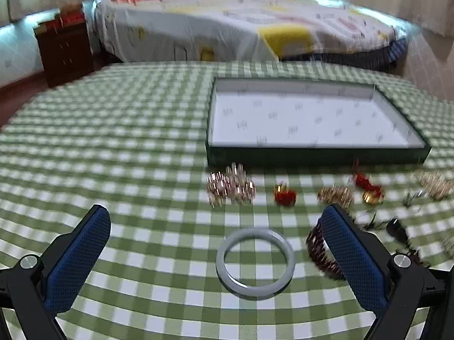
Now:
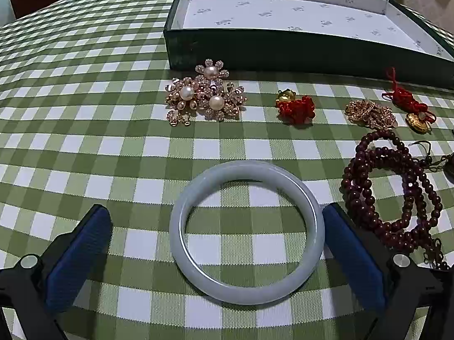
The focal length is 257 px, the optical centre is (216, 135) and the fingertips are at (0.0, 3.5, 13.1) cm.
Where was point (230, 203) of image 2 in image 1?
[245, 249]
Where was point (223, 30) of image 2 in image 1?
[243, 147]
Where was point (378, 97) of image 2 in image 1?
[344, 182]
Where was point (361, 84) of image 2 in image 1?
[335, 172]
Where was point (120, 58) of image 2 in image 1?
[172, 153]
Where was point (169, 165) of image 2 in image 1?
[211, 228]
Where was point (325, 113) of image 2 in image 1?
[304, 197]
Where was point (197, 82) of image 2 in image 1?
[226, 178]
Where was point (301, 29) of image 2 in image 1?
[298, 132]
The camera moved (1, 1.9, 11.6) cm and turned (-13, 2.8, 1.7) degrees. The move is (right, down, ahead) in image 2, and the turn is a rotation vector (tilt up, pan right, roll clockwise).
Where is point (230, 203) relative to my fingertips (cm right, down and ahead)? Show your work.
Match in image 1: (245, 249)
Lens distortion: too large to triangulate
Estimated depth ≈ 12.1 cm
Right of the camera = (x - centre x) × depth / focal length = (230 - 216) × 12.1 / 257 = 0.7 cm
Down from the camera = (y - centre y) × depth / focal length = (203 - 135) × 12.1 / 257 = 3.2 cm
From the fingertips = (right, down, depth) - fingertips = (0.7, 3.2, 12.1) - (0.0, 3.5, 13.1) = (0.7, -0.3, -1.0) cm
Is that point where the fingertips would close? yes
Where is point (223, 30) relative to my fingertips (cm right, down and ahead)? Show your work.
Match in image 1: (243, 147)
Lens distortion: too large to triangulate
Estimated depth ≈ 16.6 cm
Right of the camera ≈ 0.5 cm
Down from the camera ≈ -7.3 cm
From the fingertips = (right, down, depth) - fingertips = (0.5, -7.3, 16.6) - (0.0, 3.5, 13.1) = (0.5, -10.8, 3.5) cm
Is that point where the fingertips would close? no
